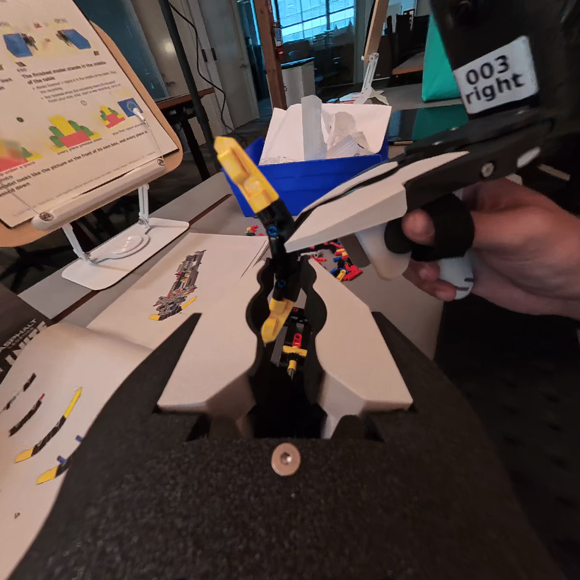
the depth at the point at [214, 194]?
65.1 cm.
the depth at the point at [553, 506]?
13.9 cm.
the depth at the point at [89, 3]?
282.7 cm.
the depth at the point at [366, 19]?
487.1 cm.
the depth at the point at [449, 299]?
18.6 cm.
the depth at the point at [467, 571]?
3.7 cm.
